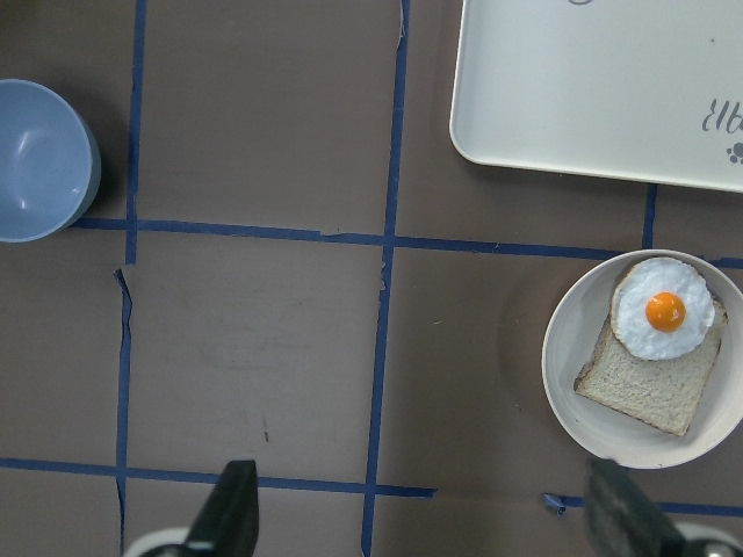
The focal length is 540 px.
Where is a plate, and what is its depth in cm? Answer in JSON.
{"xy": [605, 432], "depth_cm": 50.2}
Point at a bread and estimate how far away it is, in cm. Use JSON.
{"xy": [658, 393], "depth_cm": 49.0}
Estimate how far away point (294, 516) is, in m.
0.521
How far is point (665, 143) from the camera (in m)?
0.494
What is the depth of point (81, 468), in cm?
52.0
